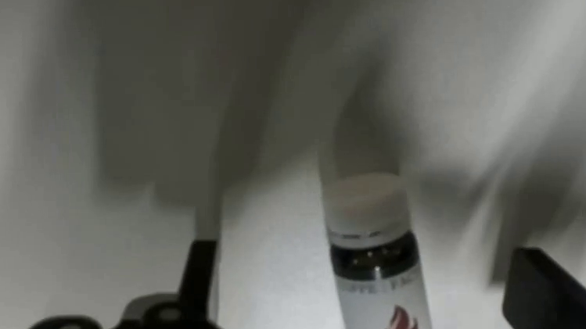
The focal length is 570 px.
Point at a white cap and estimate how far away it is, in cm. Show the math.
Position in the image: (366, 206)
Endpoints: (326, 218), (407, 203)
Size in pixels = √((407 - 326)² + (218 - 203)²) = 82 px
True size ≈ 2.1 cm
Distance = focal length · true size / size in pixels = 570 · 2.1 / 82 = 14.6 cm
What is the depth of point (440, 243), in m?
0.17
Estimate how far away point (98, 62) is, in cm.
15.5
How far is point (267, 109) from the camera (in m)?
0.16
